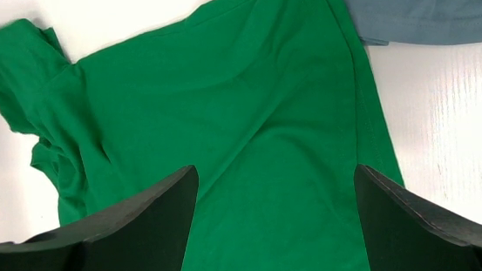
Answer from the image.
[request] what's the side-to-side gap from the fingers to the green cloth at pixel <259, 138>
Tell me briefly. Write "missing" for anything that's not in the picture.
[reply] Should be 0.02 m to the left.
